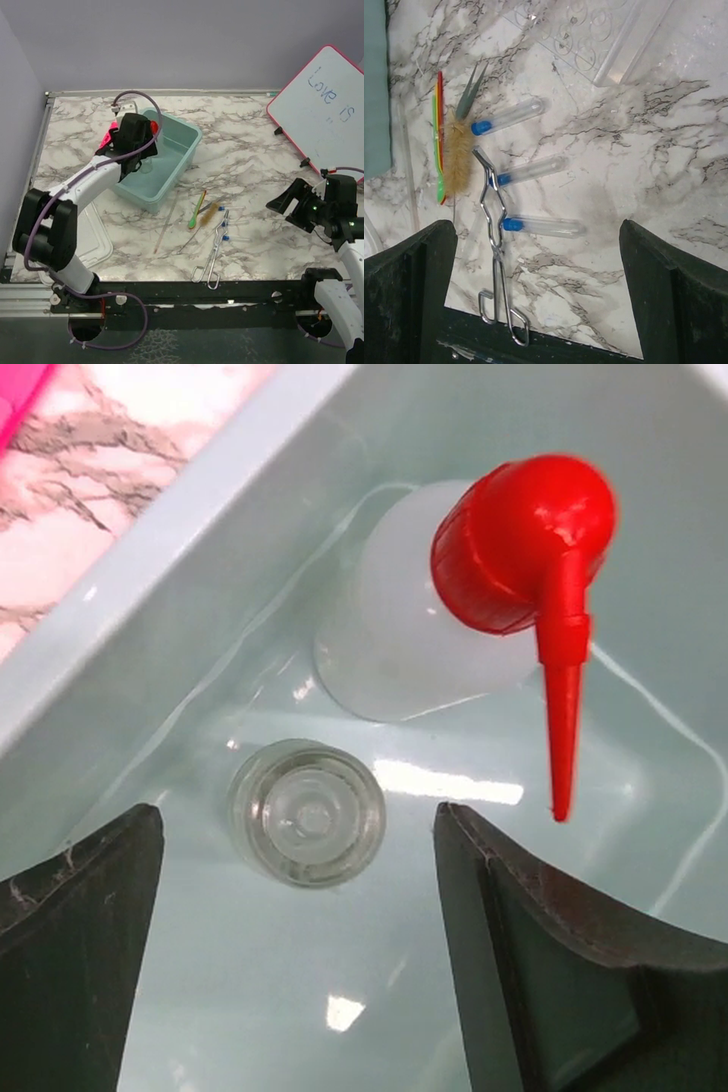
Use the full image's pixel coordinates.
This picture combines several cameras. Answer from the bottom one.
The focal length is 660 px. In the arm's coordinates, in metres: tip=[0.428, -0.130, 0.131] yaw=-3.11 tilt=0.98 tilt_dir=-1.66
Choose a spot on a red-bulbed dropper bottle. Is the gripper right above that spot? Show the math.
Red-bulbed dropper bottle: pixel (504, 547)
Spot straight below the gripper: (289, 815)
Offset right in the image ~ 0.037 m
Offset up in the image ~ 0.054 m
Image right, in the arm's axes = (cos(yaw), sin(yaw)) = (cos(-3.11), sin(-3.11)) = (-1.000, -0.032)
Image up, in the arm's axes = (-sin(yaw), cos(yaw)) = (0.032, -1.000)
Move = offset right * image right + offset up * image up = 0.037 * (-1.000, -0.032) + 0.054 * (0.032, -1.000) = (-0.035, -0.055) m
Target = tip + move = (0.428, -0.130) + (-0.035, -0.055) = (0.393, -0.185) m
Distance to move = sqrt((-0.035)**2 + (-0.055)**2) = 0.065 m
Lined up (within 0.02 m)? 0.065 >= 0.02, so no
